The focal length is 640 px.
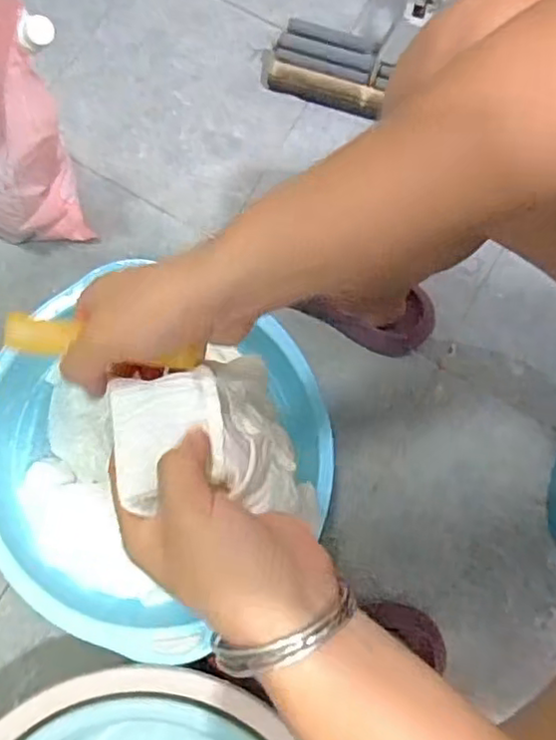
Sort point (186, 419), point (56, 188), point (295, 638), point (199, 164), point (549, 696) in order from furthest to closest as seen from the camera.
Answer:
point (199, 164)
point (56, 188)
point (549, 696)
point (186, 419)
point (295, 638)

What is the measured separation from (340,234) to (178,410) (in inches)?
4.42

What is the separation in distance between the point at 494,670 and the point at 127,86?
2.743 feet

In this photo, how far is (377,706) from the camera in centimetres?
25.8

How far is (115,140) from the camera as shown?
2.640 ft

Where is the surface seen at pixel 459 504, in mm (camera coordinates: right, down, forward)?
(204, 152, 781)

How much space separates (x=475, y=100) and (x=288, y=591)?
21.5 centimetres

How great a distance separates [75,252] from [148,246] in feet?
0.315

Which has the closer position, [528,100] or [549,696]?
[528,100]

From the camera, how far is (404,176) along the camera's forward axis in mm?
283

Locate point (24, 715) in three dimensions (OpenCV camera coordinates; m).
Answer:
(-0.224, 0.302, 0.559)

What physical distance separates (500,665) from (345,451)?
0.284 meters

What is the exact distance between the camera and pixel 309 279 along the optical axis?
1.000 feet

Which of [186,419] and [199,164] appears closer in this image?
[186,419]

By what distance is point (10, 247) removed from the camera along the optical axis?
772mm

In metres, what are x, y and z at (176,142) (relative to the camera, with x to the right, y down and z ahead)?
(-0.133, -0.296, 0.807)

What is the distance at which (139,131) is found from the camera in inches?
31.84

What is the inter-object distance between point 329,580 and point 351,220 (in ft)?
0.511

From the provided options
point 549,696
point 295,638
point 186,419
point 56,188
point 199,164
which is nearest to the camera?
point 295,638

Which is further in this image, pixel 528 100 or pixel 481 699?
pixel 481 699

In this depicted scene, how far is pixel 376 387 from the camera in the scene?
2.573 feet

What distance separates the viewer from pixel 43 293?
773 mm

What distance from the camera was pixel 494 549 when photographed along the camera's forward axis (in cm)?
76.9
